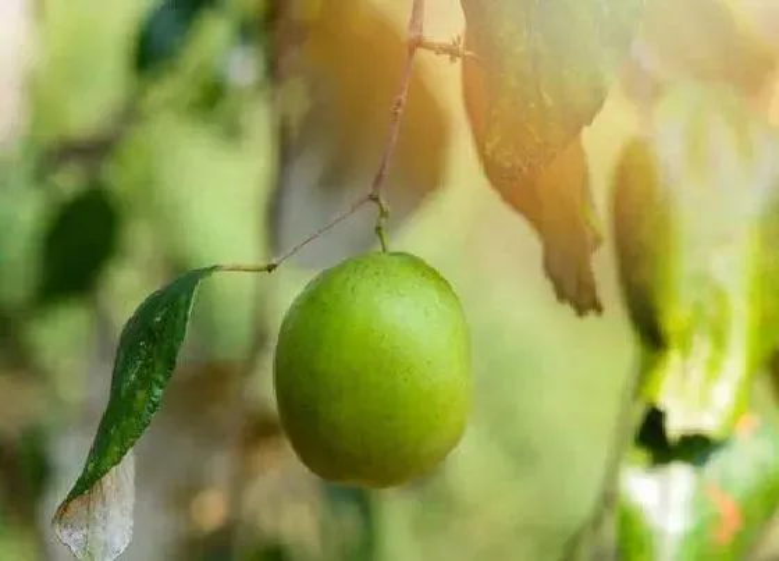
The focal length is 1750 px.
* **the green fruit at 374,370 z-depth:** 379 mm
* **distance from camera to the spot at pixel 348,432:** 380 mm
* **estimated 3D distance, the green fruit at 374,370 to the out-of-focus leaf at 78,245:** 261 mm
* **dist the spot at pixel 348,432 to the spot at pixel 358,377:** 12 mm
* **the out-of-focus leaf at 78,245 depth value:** 615 mm
